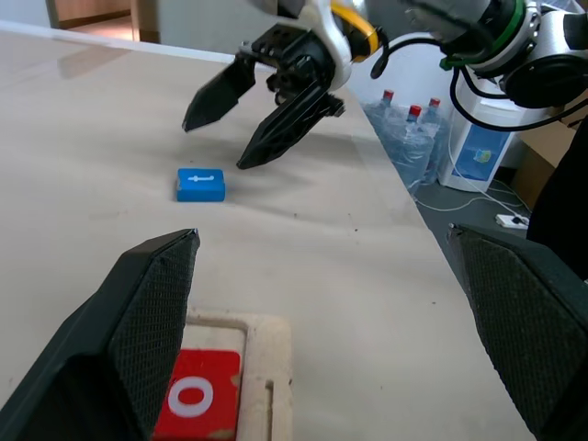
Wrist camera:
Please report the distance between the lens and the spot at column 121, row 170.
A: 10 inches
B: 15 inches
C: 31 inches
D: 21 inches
A

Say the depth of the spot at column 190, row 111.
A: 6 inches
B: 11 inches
B

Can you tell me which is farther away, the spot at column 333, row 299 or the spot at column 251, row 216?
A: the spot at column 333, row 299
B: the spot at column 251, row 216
B

